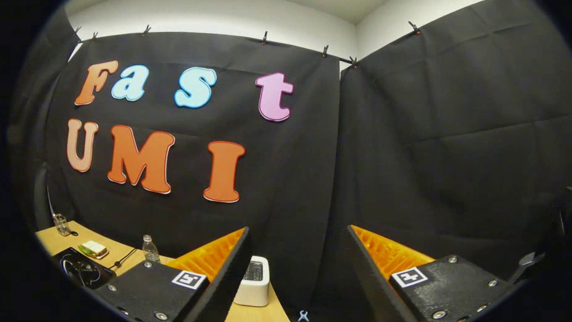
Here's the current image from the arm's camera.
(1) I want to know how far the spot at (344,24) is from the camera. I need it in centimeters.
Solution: 166.9 cm
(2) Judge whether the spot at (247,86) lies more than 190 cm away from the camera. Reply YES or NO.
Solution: NO
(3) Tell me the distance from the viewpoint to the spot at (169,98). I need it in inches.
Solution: 28.7 in
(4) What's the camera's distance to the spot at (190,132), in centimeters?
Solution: 76.0 cm
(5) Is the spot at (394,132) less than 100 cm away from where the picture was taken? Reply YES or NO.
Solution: YES
